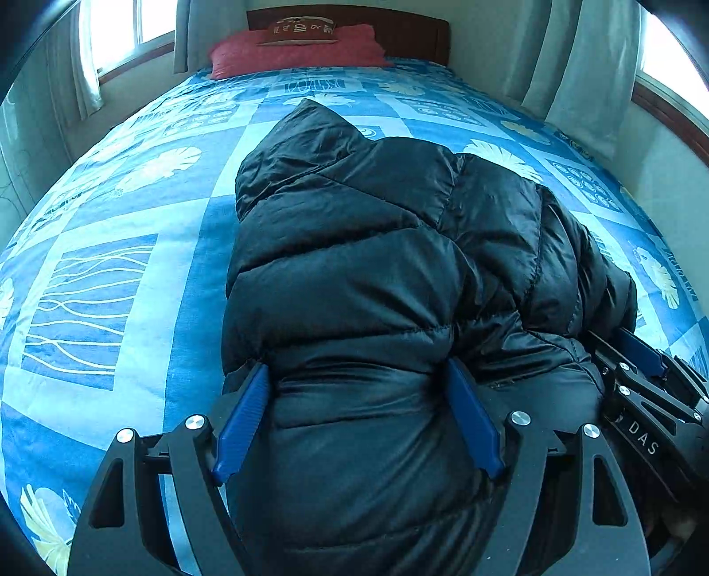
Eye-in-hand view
Prompt: Seen from the camera, which is farther off, the blue patchwork-print bedspread at pixel (132, 231) or the surface at (314, 151)?
Response: blue patchwork-print bedspread at pixel (132, 231)

Prompt: Check if the surface at (411, 106) is closer to camera than the surface at (190, 389). (yes/no)
Response: no

Prompt: Does the camera see the surface at (457, 72) at a greater distance than the surface at (503, 260)? (yes/no)
Response: yes

Prompt: Is the surface at (544, 315) at less than 14cm from the camera? (yes/no)
Response: yes

Prompt: Guess how far the surface at (374, 137) is from the lens. Measure in centimeters. Leave out the unit.
Response: 31.3

